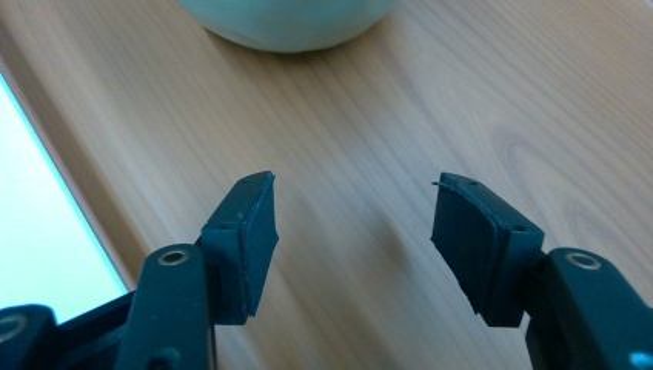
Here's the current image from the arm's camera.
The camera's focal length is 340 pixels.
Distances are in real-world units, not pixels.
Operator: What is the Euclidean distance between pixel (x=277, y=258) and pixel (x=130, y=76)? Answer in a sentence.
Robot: The distance separating pixel (x=277, y=258) and pixel (x=130, y=76) is roughly 9.4 centimetres.
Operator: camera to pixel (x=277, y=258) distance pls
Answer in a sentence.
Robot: Along the camera's viewing axis, pixel (x=277, y=258) is 12.3 centimetres out.
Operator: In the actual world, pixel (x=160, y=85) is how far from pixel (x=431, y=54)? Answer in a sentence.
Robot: Taking depth into account, pixel (x=160, y=85) and pixel (x=431, y=54) are 11.6 centimetres apart.
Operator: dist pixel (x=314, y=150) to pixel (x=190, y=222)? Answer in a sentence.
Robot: The actual distance between pixel (x=314, y=150) and pixel (x=190, y=222) is close to 5.4 centimetres.
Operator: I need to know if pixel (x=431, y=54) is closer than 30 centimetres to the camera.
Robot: Yes.
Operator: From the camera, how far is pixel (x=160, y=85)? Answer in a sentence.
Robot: The depth of pixel (x=160, y=85) is 13.4 centimetres.
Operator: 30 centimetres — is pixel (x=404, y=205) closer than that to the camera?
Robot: Yes.
